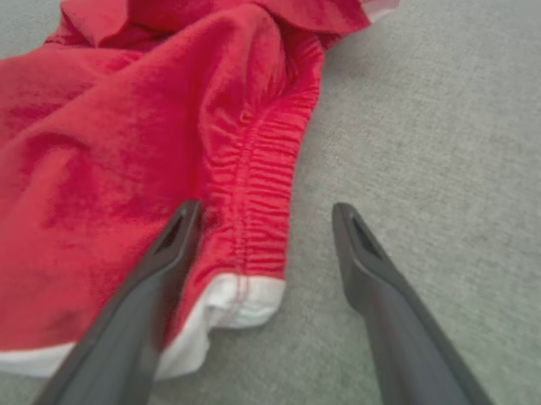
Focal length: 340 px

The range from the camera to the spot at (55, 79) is 4.5 in.
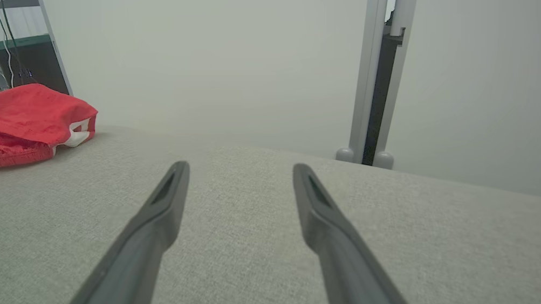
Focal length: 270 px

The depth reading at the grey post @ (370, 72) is 22.3 in.
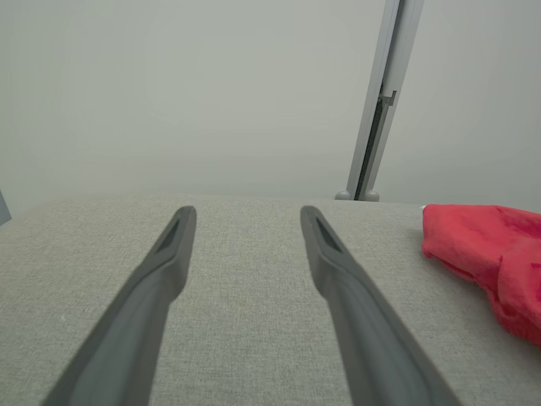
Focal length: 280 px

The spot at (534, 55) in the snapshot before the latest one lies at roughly 18.1 in from the camera.
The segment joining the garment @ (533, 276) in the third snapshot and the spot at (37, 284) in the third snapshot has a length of 16.8 in.
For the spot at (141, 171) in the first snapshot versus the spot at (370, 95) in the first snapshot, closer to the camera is the spot at (141, 171) in the first snapshot.
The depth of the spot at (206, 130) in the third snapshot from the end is 4.1 in.
